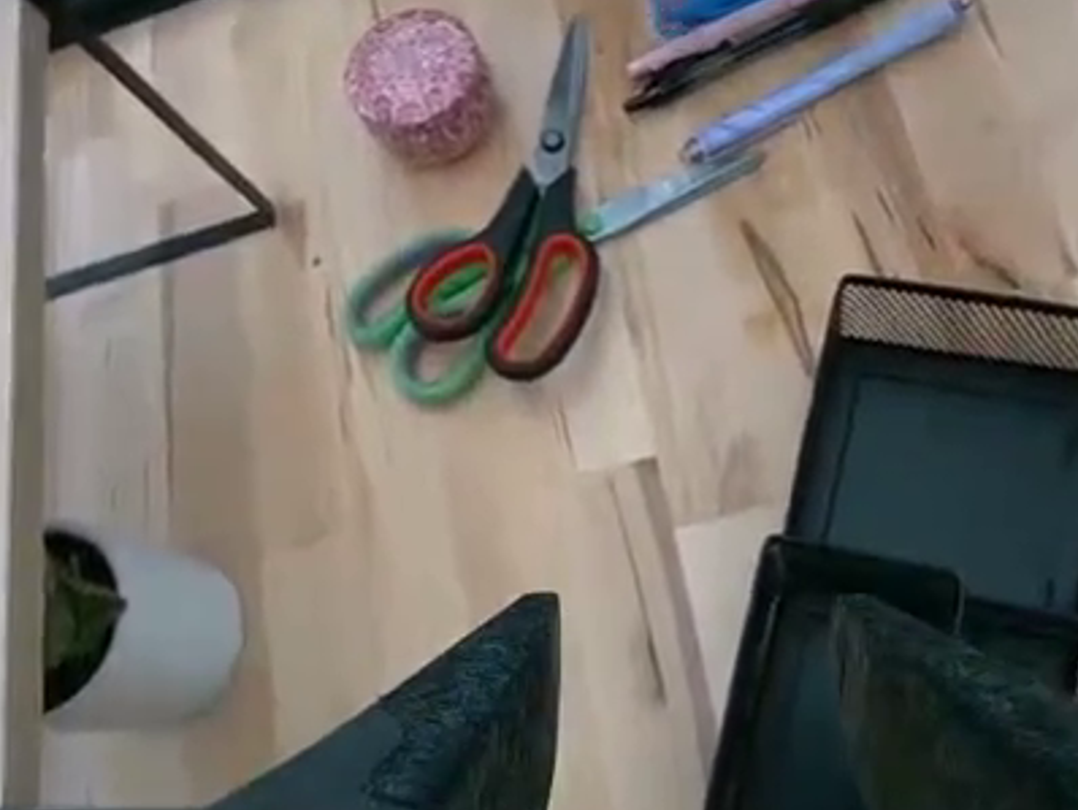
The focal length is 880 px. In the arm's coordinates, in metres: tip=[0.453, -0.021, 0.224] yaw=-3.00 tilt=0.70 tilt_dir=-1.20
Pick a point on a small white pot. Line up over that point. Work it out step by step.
Small white pot: pixel (131, 632)
Where the gripper would land: (774, 734)
Error right in the picture ~ -0.221 m
Error up in the picture ~ 0.032 m
Picture right, in the arm's axes = (cos(yaw), sin(yaw)) = (cos(-3.00), sin(-3.00)) = (-0.990, -0.141)
Picture up, in the arm's axes = (-sin(yaw), cos(yaw)) = (0.141, -0.990)
Move = error right * picture right + error up * picture up = -0.221 * (-0.990, -0.141) + 0.032 * (0.141, -0.990) = (0.223, -0.001) m
Goal = tip + move = (0.453, -0.021) + (0.223, -0.001) = (0.676, -0.022) m
Length of the move = sqrt(0.223**2 + (-0.001)**2) = 0.223 m
Lined up to begin with (within 0.02 m)? 0.223 >= 0.02, so no
